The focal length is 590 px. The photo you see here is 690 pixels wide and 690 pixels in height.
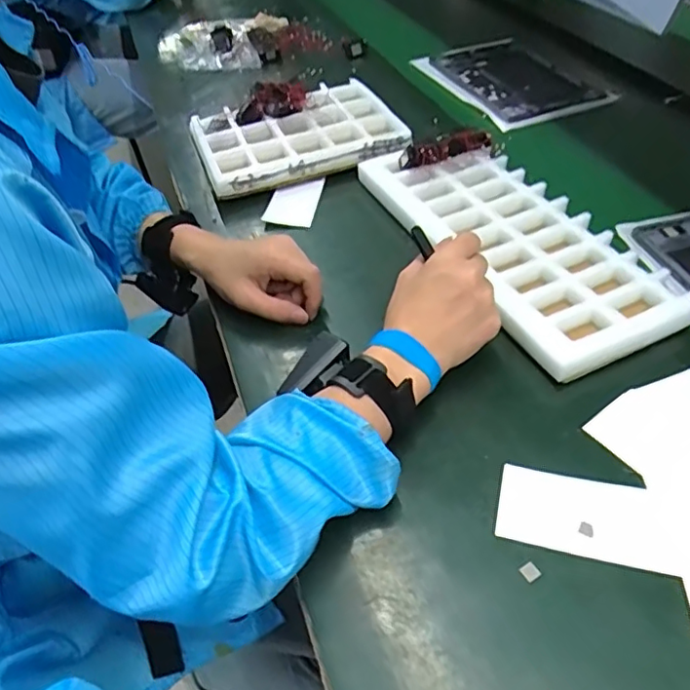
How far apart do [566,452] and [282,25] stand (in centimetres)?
99.3

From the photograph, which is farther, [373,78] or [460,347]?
[373,78]

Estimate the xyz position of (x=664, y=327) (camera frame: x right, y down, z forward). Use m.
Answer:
(0.268, -0.014, 0.494)

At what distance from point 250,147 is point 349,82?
20.9cm

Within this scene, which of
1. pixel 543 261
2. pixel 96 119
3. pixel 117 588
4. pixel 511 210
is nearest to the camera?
pixel 117 588

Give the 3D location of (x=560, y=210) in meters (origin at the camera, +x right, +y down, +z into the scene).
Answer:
(0.227, -0.142, 0.617)

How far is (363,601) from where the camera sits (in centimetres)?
37.3

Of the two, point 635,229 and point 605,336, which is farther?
point 635,229

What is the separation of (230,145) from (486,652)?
637 millimetres

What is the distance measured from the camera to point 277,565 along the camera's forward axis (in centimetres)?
34.6

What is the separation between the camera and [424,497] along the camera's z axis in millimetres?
421

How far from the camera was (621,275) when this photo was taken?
544 millimetres

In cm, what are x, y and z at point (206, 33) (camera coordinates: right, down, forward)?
(-25.5, -57.3, 108.2)

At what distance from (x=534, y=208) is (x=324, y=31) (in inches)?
25.52

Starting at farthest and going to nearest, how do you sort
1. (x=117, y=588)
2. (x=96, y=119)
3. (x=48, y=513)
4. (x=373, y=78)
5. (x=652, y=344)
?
(x=96, y=119), (x=373, y=78), (x=652, y=344), (x=117, y=588), (x=48, y=513)

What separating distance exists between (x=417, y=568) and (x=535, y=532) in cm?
8.5

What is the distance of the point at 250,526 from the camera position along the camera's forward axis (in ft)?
1.119

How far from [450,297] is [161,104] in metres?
0.729

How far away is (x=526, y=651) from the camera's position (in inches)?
13.75

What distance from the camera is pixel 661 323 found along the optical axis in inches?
19.32

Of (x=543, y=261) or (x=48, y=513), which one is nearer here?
(x=48, y=513)

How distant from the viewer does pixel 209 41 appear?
104.7 cm

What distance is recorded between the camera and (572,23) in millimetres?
1953
